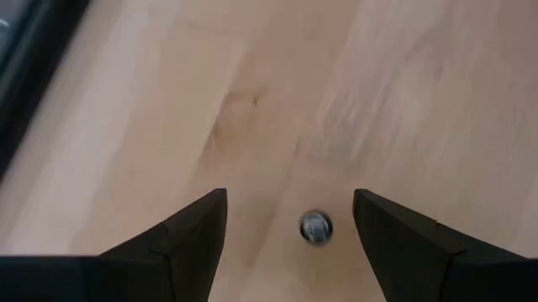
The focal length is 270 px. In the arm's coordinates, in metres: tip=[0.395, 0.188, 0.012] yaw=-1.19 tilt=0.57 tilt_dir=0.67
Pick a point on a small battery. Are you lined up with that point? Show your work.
Small battery: at (315, 226)
Going straight down, the gripper lands at: (300, 202)
Gap right in the image ~ 0.008 m
Gap up in the image ~ -0.009 m
Image right, in the arm's axes = (cos(yaw), sin(yaw)) = (cos(-1.19), sin(-1.19)) = (0.372, -0.928)
Image up, in the arm's axes = (-sin(yaw), cos(yaw)) = (0.928, 0.372)
Move = gap right * image right + gap up * image up = 0.008 * (0.372, -0.928) + (-0.009) * (0.928, 0.372) = (-0.005, -0.011) m
Goal = tip + move = (0.395, 0.188) + (-0.005, -0.011) = (0.390, 0.177) m
Distance to move = sqrt((-0.005)**2 + (-0.011)**2) = 0.012 m
Lined up (within 0.02 m)? 0.012 < 0.02, so yes
